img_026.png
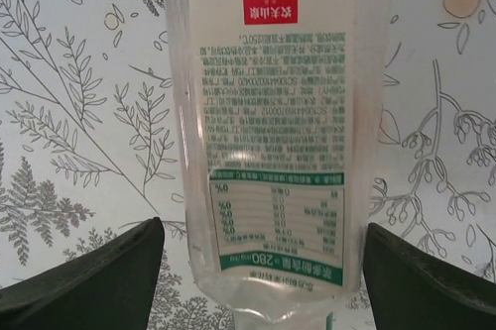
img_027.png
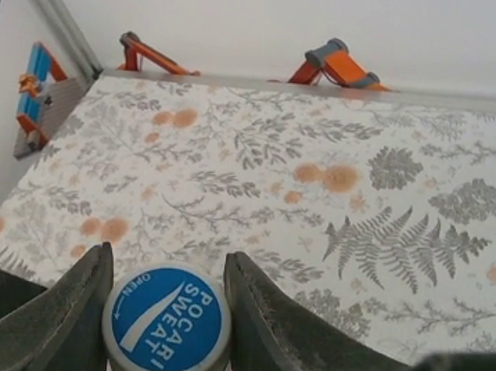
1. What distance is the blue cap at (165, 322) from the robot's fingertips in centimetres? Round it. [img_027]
My estimate: 3cm.
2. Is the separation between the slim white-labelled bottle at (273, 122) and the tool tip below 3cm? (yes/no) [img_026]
no
